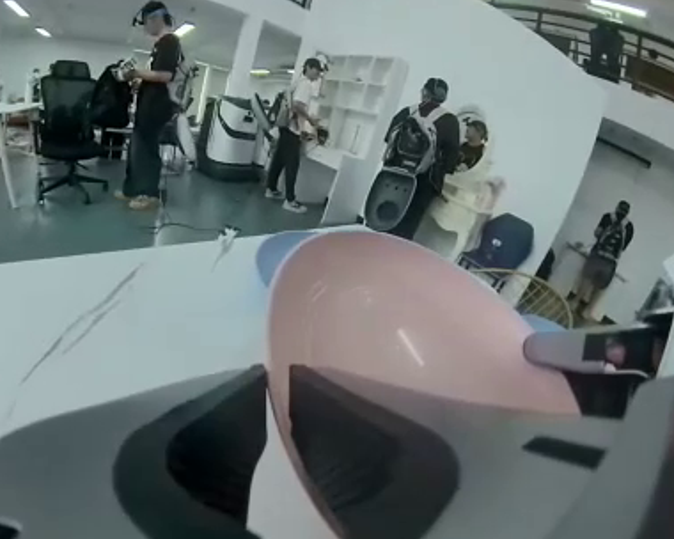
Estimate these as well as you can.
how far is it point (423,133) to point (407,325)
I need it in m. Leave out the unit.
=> 1.840
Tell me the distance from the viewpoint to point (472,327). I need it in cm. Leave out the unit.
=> 19.0
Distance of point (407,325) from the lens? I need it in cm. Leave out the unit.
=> 18.6
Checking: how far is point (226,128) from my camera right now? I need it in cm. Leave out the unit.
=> 267.8
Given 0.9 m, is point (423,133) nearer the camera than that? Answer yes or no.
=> no
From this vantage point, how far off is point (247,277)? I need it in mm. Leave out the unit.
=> 296
